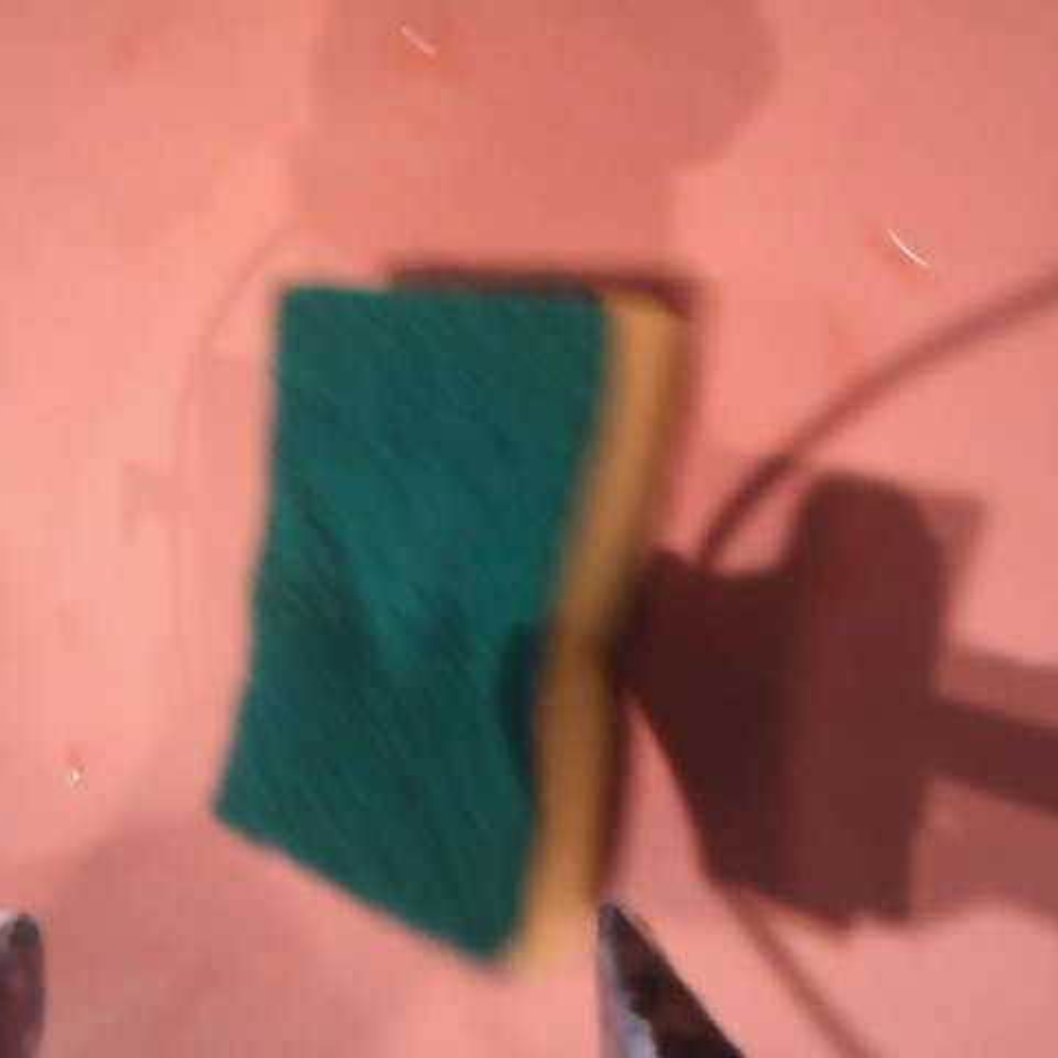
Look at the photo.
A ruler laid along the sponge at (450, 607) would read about 4.2 in.
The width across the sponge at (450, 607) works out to 2.7 in.
